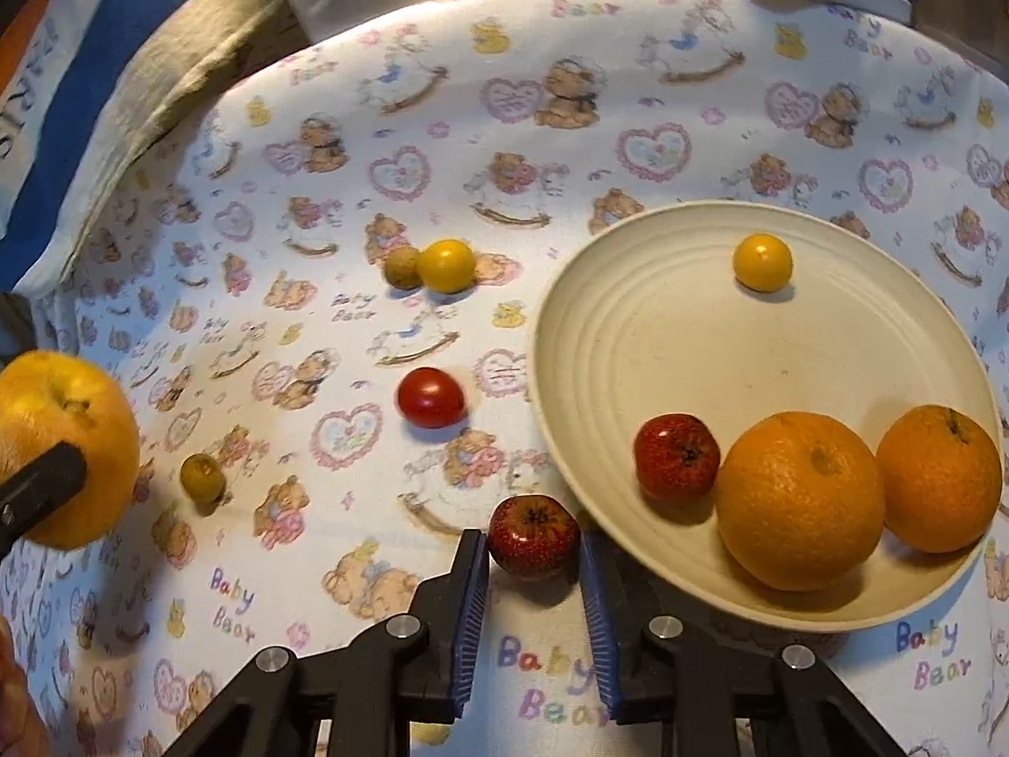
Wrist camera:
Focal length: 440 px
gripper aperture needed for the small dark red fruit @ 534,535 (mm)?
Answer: 26 millimetres
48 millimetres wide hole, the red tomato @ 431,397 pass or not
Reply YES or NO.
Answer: YES
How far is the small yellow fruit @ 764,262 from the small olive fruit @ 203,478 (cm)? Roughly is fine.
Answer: 27 centimetres
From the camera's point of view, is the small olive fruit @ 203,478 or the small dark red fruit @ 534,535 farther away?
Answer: the small olive fruit
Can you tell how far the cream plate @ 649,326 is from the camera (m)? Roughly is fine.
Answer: 0.17 metres
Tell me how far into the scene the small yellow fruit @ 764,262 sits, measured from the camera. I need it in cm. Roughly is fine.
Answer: 16 centimetres
